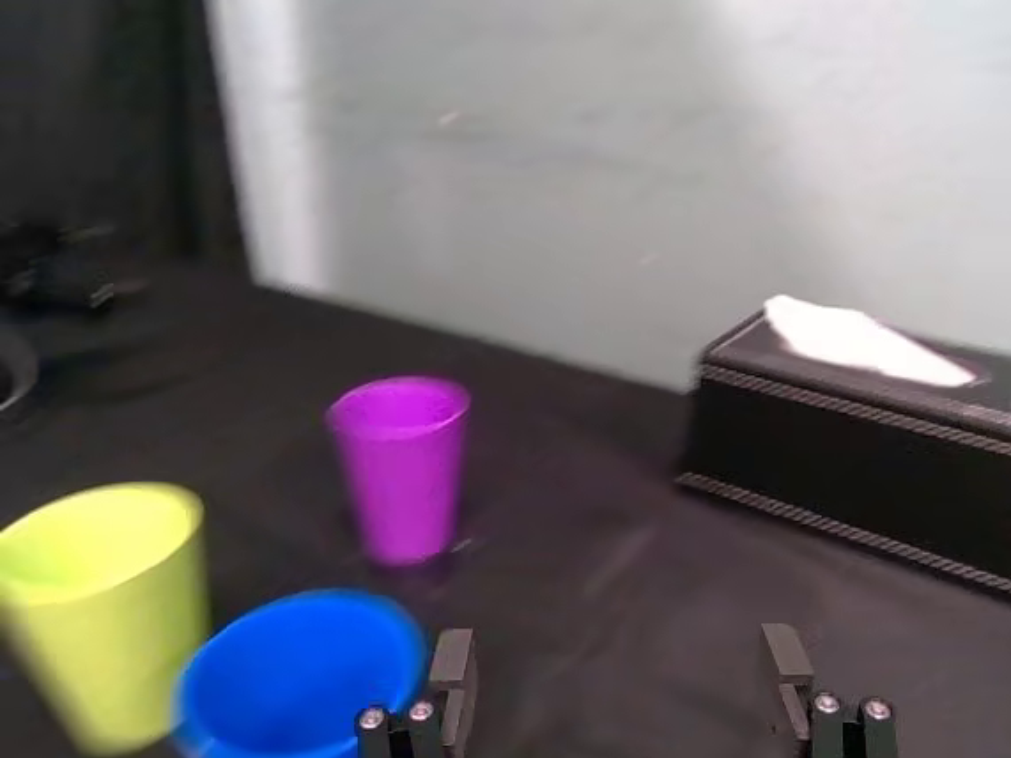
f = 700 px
depth to the black leather tissue box (mm): 342
depth to the purple cup seen at (x=395, y=417) (mm): 383
depth to the yellow-green cup seen at (x=103, y=603) (mm): 220
depth to the blue cup seen at (x=273, y=695) (mm): 223
the purple cup seen at (x=395, y=417) actual length (mm): 98
the purple cup seen at (x=395, y=417) - width (mm): 57
straight-line distance the purple cup seen at (x=395, y=417) to the black leather tissue box seen at (x=994, y=482) (mm): 310
